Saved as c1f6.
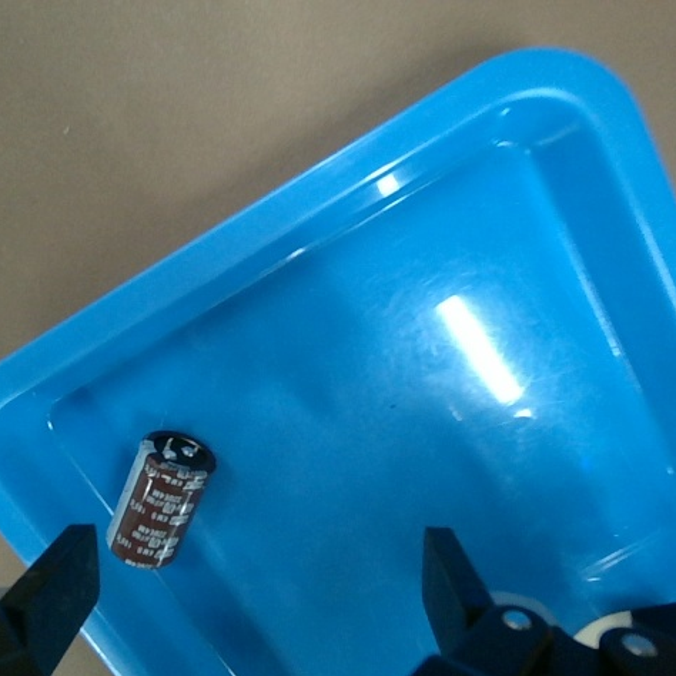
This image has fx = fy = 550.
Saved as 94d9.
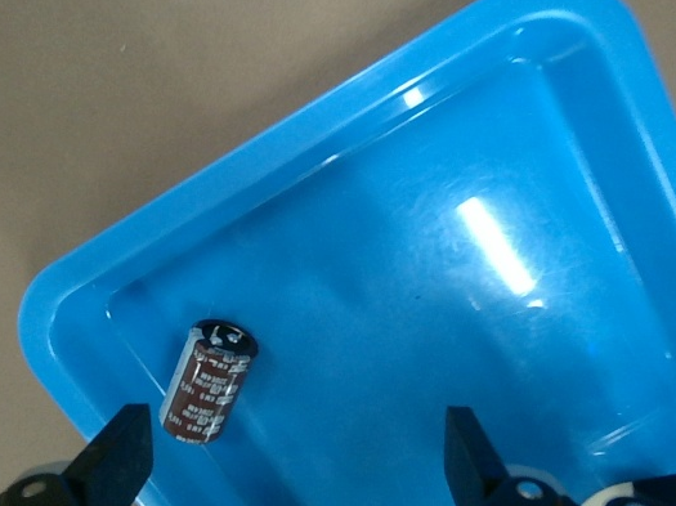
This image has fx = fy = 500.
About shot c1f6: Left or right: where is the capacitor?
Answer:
Left
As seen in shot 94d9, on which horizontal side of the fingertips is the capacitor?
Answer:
Left
